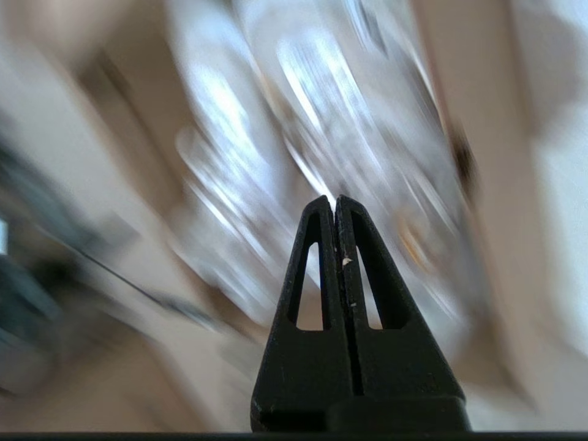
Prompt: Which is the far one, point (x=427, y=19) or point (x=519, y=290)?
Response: Point (x=519, y=290)

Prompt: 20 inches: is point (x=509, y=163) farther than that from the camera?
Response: No

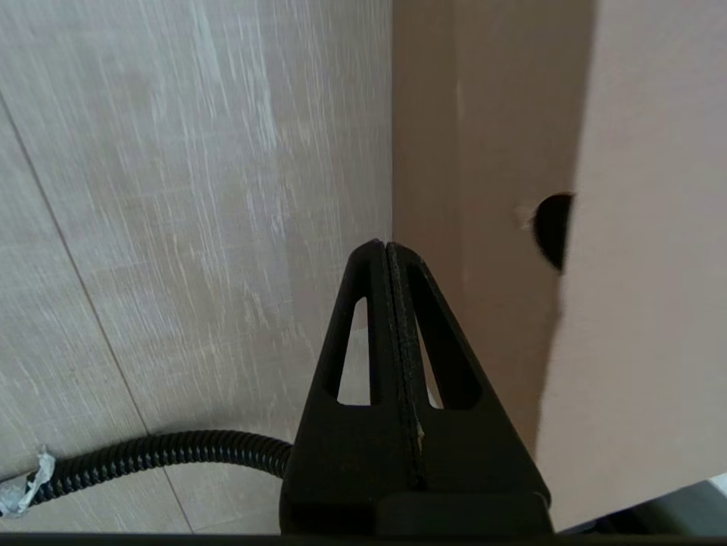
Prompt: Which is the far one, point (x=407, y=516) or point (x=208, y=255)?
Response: Point (x=208, y=255)

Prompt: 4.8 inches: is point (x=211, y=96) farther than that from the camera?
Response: Yes

